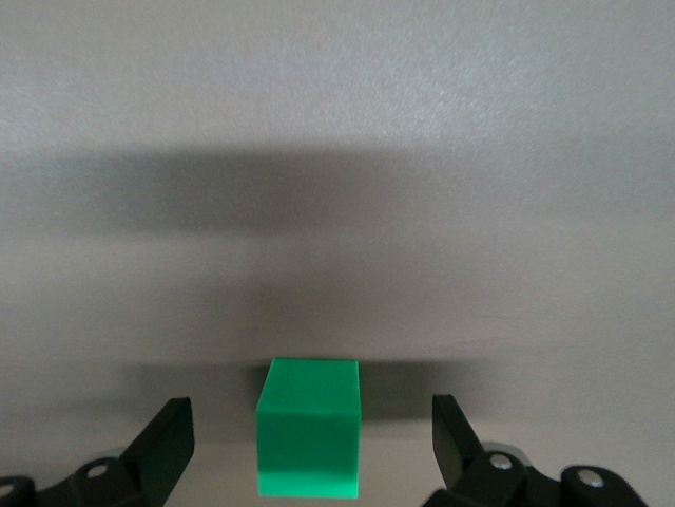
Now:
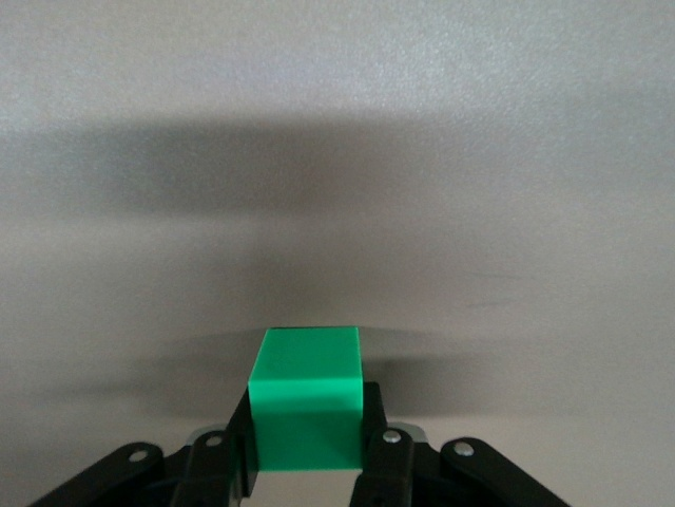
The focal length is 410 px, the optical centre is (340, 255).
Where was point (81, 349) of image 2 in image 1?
[77, 364]
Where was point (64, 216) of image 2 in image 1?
[64, 234]
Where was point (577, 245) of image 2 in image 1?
[565, 271]
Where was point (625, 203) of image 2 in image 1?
[612, 232]
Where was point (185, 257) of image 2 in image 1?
[184, 276]
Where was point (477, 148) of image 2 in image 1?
[471, 177]
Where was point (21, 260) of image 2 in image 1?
[19, 276]
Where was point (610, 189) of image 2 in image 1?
[597, 218]
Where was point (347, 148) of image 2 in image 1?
[346, 174]
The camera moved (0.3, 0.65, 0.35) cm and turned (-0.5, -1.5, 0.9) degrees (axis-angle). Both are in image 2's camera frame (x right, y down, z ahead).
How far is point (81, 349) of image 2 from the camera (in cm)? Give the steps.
Same point in image 1: (77, 364)
Lens distortion: small
Without the rotation = (77, 364) rotated by (0.5, 1.5, -0.9) degrees = (94, 362)
Disparity in x = 94 − 81 = 13 px
Pixels from centre = 94 − 340 = -246 px
Depth = (focal length × move right − pixels from centre × move ahead) ÷ disparity = (410 × 0.3 − (-246) × 0.35) ÷ 13 = (123 − (-86.1)) ÷ 13 = 209.1 ÷ 13 = 16.1 cm
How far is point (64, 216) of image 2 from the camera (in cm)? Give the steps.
Same point in image 1: (64, 234)
Lens distortion: small
Without the rotation = (64, 234) rotated by (0.5, 1.5, -0.9) degrees = (79, 235)
Disparity in y = 235 − 216 = 19 px
Pixels from centre = 235 − 255 = -20 px
Depth = (focal length × move down − pixels from centre × move ahead) ÷ disparity = (410 × 0.65 − (-20) × 0.35) ÷ 19 = (266.5 − (-7)) ÷ 19 = 273.5 ÷ 19 = 14.4 cm
